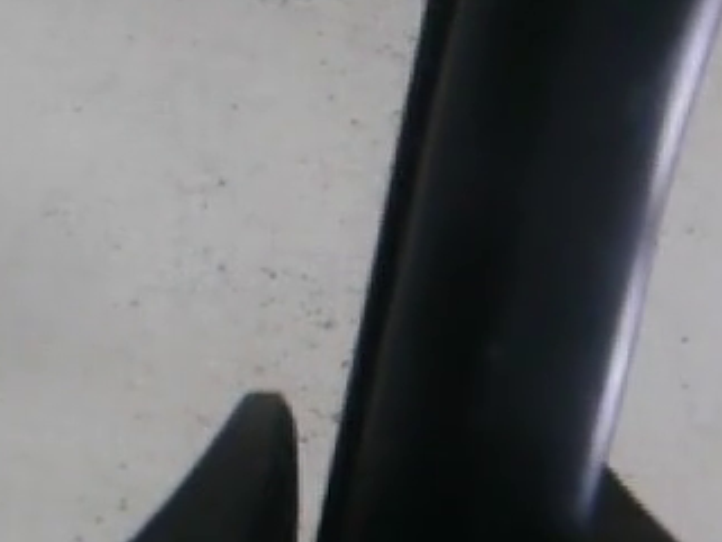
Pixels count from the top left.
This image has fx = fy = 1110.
- From where this photo was taken, how far away is the point at column 592, row 520?
- About 3.4 in
- Give me the direct distance from the point at column 592, row 520 to the point at column 540, row 473.
- About 0.3 in
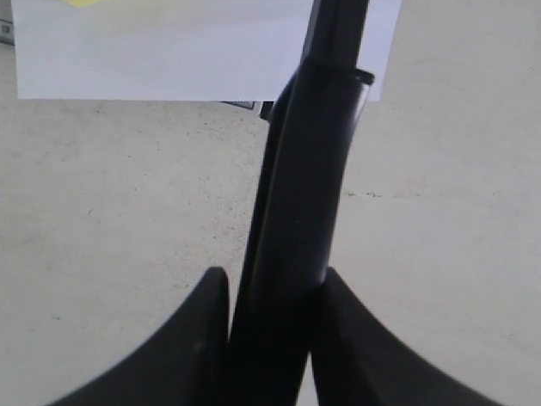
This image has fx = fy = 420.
- From where this photo was taken, how far away is the point at column 91, row 82?
- About 8.1 in
- Give me the direct distance from the point at column 316, row 338 to the point at column 91, row 82.
- About 6.6 in
